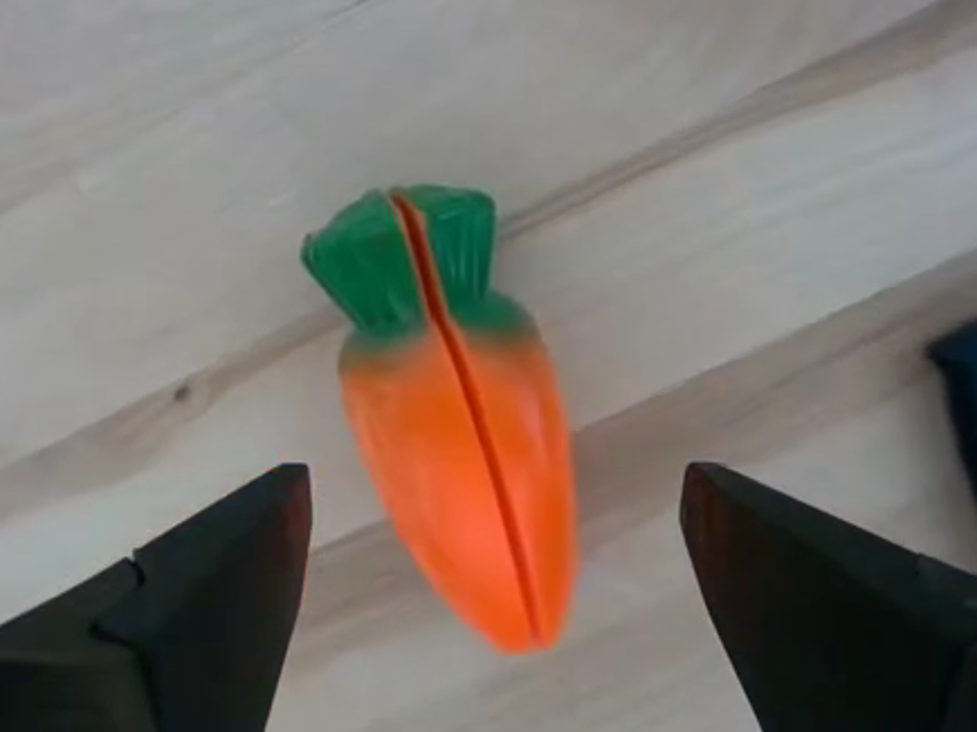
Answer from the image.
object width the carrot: 3.5cm.
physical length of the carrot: 8.5cm.
